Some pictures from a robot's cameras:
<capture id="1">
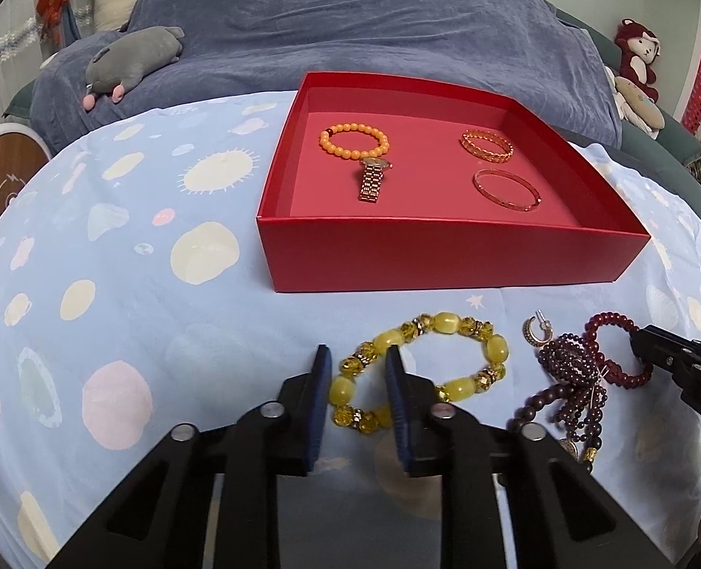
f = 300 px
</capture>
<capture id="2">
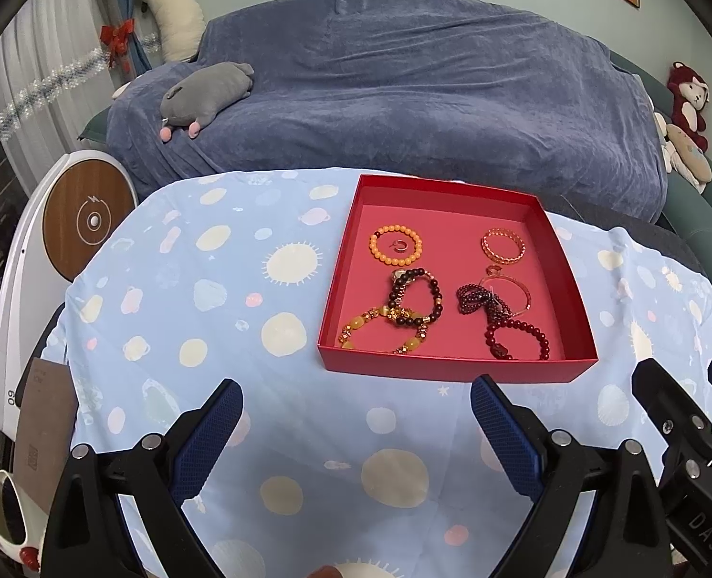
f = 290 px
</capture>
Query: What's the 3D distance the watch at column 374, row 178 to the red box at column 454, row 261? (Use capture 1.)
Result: In the real scene, the watch at column 374, row 178 and the red box at column 454, row 261 are separated by 92 mm, point to point.
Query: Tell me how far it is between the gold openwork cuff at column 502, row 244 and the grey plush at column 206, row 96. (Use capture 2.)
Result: A string stretched from the gold openwork cuff at column 502, row 244 to the grey plush at column 206, row 96 would measure 1061 mm.
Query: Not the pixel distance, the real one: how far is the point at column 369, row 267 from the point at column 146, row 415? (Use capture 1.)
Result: Measured point to point, the point at column 369, row 267 and the point at column 146, row 415 are 124 mm apart.
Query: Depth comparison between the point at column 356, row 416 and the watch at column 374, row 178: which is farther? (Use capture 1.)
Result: Measured from the camera, the farther of the point at column 356, row 416 and the watch at column 374, row 178 is the watch at column 374, row 178.
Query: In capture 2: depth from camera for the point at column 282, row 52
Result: The point at column 282, row 52 has a depth from the camera of 962 mm.
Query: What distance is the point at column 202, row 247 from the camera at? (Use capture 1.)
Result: The point at column 202, row 247 is at a depth of 164 mm.
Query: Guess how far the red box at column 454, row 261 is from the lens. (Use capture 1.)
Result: Along the camera's viewing axis, the red box at column 454, row 261 is 133 mm out.
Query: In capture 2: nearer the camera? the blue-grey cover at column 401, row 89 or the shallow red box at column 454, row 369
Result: Between the shallow red box at column 454, row 369 and the blue-grey cover at column 401, row 89, the nearer to the camera turns out to be the shallow red box.
